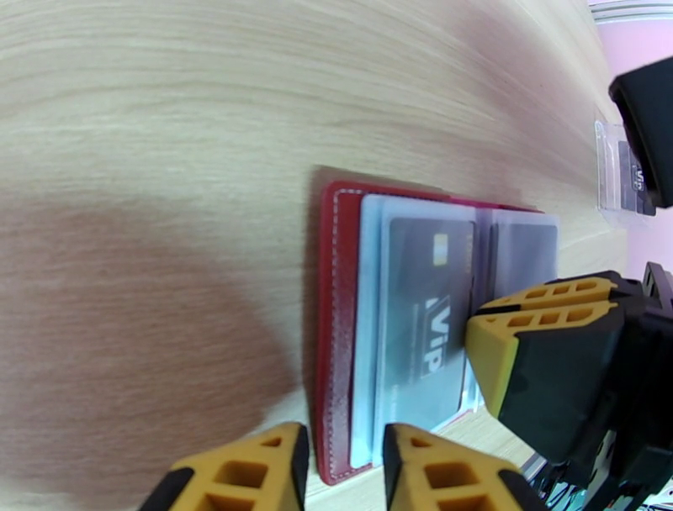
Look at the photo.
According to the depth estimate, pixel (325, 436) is 10.6 cm from the camera.
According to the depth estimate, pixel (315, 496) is 11.2 cm from the camera.
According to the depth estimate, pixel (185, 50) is 7.4 cm from the camera.
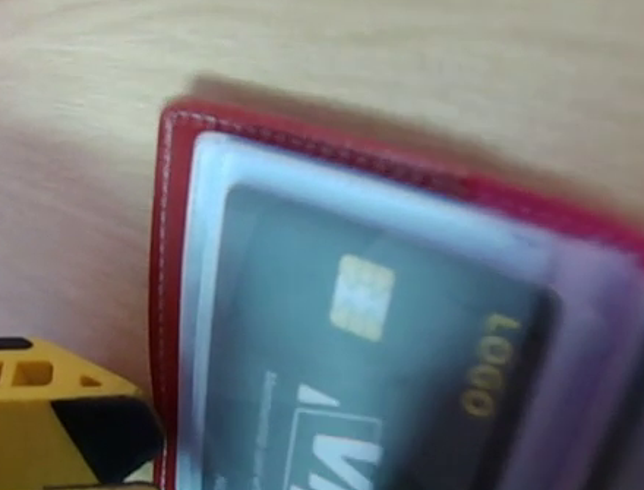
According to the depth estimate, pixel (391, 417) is 9.2 cm from the camera.
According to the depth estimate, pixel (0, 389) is 11.7 cm from the camera.
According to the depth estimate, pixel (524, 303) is 7.9 cm from the camera.
